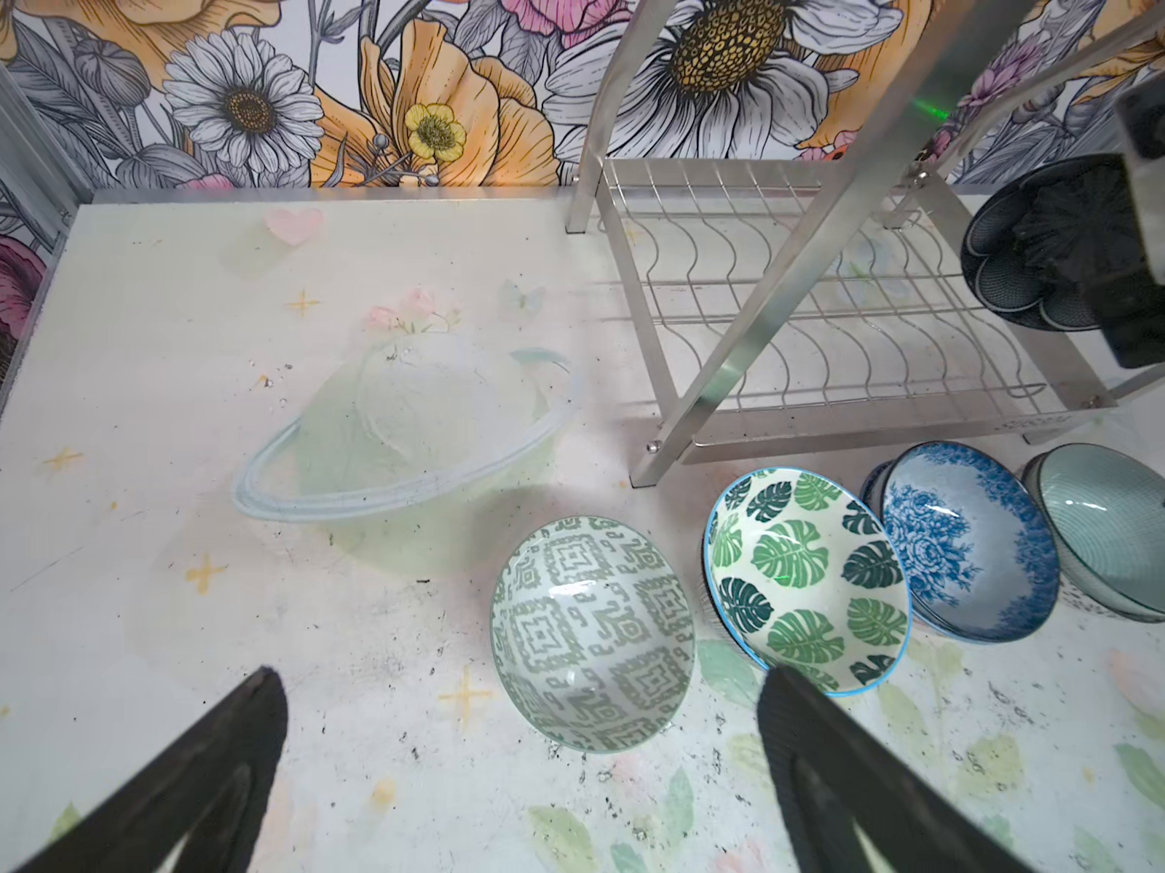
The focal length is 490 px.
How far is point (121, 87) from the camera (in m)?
0.423
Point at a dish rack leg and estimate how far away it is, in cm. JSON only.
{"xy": [968, 31], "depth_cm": 13.5}
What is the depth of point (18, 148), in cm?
42.5
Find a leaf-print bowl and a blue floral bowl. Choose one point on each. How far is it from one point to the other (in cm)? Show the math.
Leaf-print bowl: at (803, 574), depth ≈ 33.4 cm
Blue floral bowl: at (968, 532), depth ≈ 35.4 cm
Difference in the image plane ≈ 13.3 cm
Depth difference = 35.4 - 33.4 = 2.0 cm
Straight-line distance = √(difference in the image plane² + depth difference²) = √(13.3² + 2.0²) = 13.4 cm
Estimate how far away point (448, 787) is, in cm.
28.3
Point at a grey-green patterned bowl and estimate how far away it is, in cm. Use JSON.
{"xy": [590, 607], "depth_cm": 32.9}
